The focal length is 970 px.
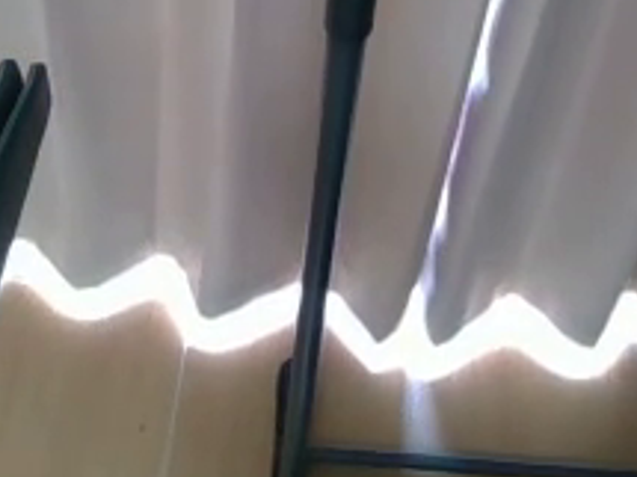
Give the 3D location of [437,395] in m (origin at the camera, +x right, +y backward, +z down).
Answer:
(0.149, -1.254, 0.196)

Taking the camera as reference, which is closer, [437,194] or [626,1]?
[626,1]

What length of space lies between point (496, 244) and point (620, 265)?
0.145 metres

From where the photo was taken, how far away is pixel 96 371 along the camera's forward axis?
50.19 inches

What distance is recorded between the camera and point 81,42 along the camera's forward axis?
92.6cm

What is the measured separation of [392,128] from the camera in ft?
3.188

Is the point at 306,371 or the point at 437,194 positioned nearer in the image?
the point at 306,371

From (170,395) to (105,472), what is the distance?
12.2cm

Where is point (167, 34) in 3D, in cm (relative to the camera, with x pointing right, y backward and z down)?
(-14.8, -92.5, -20.0)

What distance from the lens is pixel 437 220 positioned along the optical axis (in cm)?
110.8

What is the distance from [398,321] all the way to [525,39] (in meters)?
0.494

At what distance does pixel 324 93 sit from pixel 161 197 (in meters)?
0.607

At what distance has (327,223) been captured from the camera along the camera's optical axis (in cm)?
69.6

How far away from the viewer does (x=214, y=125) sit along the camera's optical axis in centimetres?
99.2

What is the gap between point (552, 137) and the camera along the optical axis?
0.973 meters

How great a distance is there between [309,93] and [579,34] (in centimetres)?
26.3

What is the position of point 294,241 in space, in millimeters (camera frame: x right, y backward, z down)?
(-30, -1160, 1)

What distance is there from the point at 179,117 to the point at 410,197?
263 mm

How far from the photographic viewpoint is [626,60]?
0.888m

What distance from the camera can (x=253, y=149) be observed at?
101.0 cm
